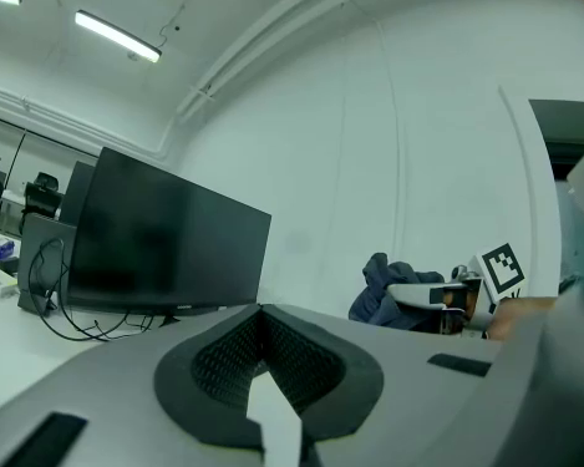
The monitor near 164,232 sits 41.1 centimeters from the camera.
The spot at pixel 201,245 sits 50.5 centimeters from the camera.
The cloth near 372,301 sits 25.7 centimeters from the camera.
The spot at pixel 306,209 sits 99.0 centimeters from the camera.
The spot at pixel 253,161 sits 142.8 centimeters from the camera.
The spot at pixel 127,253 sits 33.6 centimeters from the camera.
